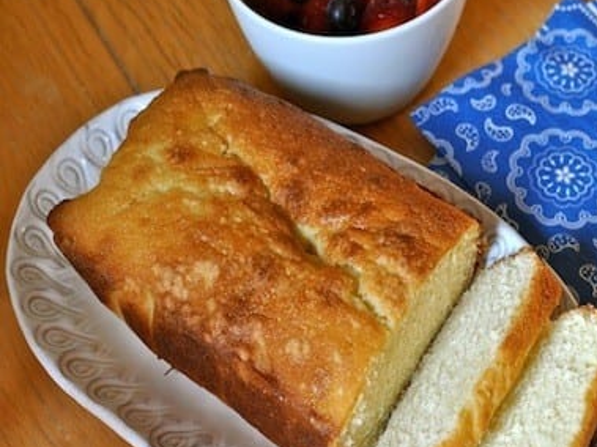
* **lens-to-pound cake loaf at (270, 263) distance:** 645 mm
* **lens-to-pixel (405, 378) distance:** 662 mm
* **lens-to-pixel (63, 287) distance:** 709 mm
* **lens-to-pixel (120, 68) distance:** 793 mm
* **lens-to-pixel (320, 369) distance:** 627 mm
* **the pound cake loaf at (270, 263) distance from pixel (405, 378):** 77 mm
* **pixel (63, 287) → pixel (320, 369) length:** 150 mm
